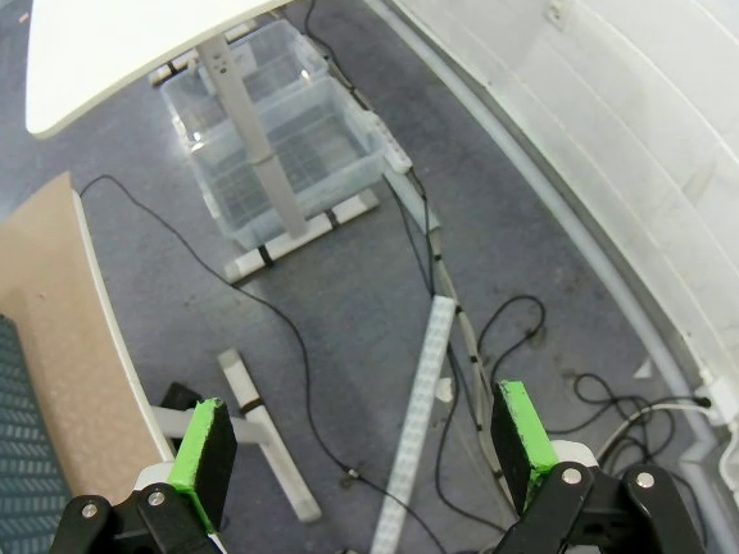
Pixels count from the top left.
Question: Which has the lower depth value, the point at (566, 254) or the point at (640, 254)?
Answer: point at (640, 254)

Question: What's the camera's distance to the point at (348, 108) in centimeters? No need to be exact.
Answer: 139

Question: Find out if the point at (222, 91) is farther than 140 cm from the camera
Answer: no

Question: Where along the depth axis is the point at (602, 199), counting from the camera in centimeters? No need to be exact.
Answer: 117

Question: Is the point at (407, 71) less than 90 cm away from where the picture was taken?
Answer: no

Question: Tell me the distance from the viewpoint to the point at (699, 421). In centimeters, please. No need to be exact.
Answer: 106

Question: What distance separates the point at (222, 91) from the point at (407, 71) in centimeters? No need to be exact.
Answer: 100

